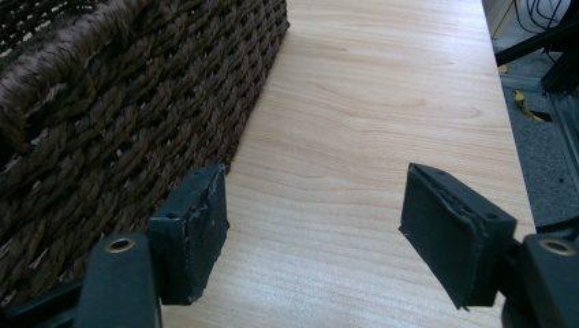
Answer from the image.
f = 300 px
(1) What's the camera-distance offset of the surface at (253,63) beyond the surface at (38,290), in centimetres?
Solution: 14.5 cm
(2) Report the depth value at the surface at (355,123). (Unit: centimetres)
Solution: 22.9 cm
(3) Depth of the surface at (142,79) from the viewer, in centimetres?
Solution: 9.8 cm
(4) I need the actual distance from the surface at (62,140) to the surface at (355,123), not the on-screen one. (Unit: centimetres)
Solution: 18.6 cm
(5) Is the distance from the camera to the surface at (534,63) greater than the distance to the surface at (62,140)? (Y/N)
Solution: Y
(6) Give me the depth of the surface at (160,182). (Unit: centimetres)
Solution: 12.1 cm
